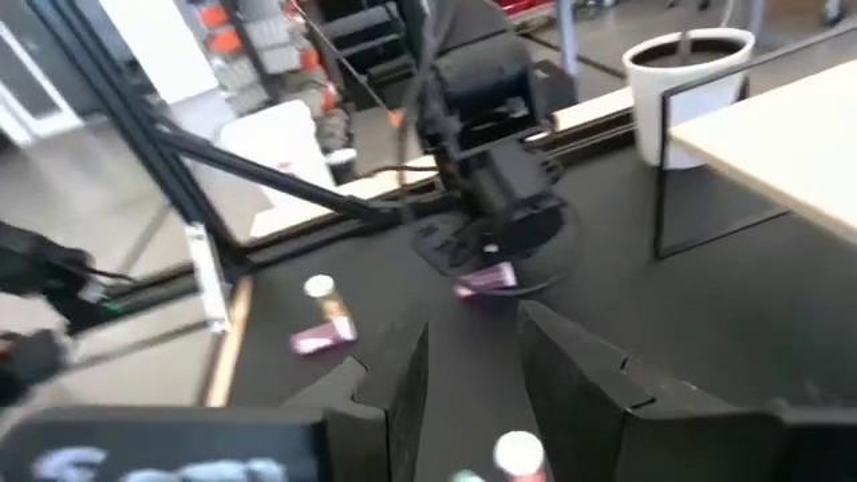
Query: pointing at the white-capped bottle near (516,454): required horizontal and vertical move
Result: That's 4.5 cm to the right and 17.1 cm down.
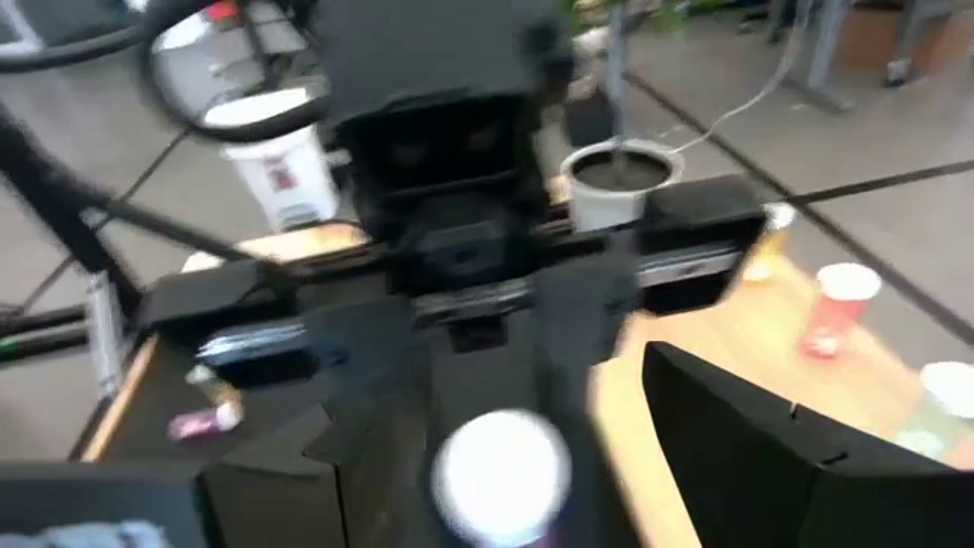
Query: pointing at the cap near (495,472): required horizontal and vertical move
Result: That's 0.9 cm to the left and 2.2 cm down.
